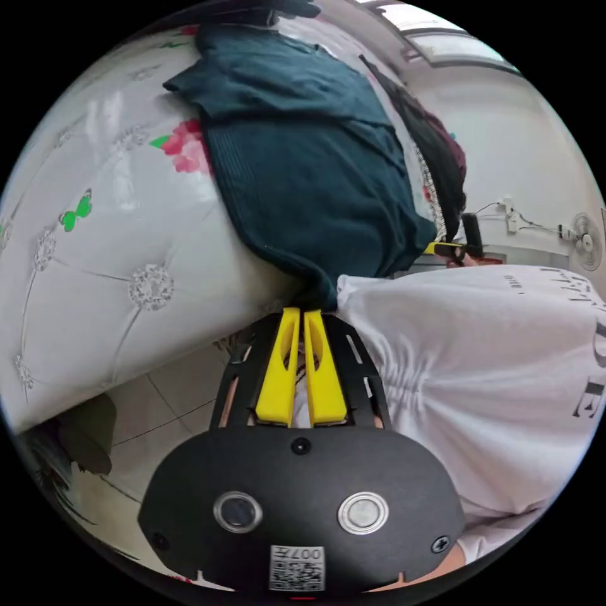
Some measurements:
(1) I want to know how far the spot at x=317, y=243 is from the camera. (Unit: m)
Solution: 0.173 meters.
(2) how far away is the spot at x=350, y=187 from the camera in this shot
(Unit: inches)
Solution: 7.6 inches.
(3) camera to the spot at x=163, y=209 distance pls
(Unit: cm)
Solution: 9.1 centimeters.
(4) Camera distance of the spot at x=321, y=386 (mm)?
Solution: 72 millimeters.
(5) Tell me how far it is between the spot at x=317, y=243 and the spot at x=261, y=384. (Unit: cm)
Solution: 14.4 centimeters.
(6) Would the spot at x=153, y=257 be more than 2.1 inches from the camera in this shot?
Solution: Yes.
